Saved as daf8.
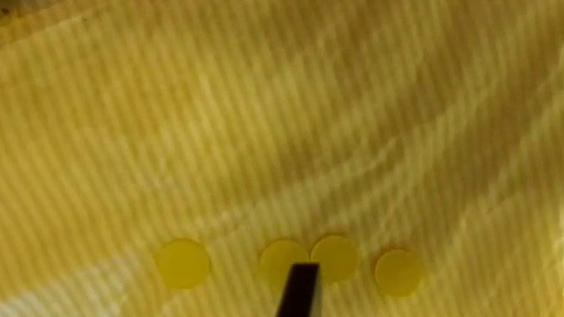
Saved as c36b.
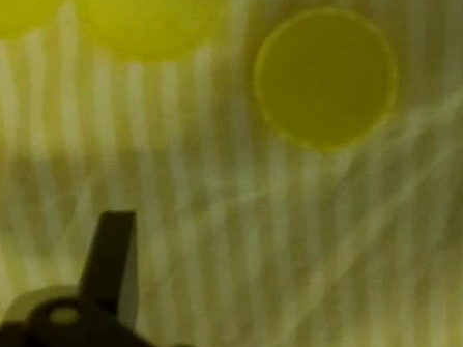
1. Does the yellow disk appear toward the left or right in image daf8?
Left
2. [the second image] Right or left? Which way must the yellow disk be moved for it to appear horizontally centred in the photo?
Left
